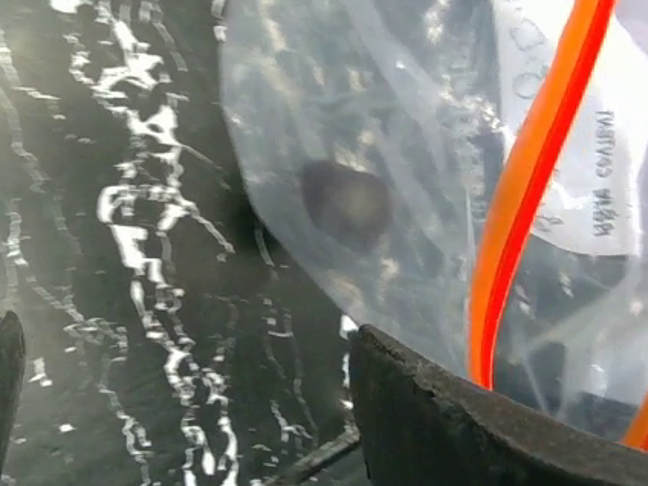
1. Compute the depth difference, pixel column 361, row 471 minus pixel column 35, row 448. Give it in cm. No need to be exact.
17 centimetres
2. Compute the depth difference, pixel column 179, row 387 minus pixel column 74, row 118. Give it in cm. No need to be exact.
5 centimetres
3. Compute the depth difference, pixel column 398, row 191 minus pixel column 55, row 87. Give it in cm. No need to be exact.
18 centimetres
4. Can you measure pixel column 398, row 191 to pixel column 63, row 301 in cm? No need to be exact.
26 centimetres
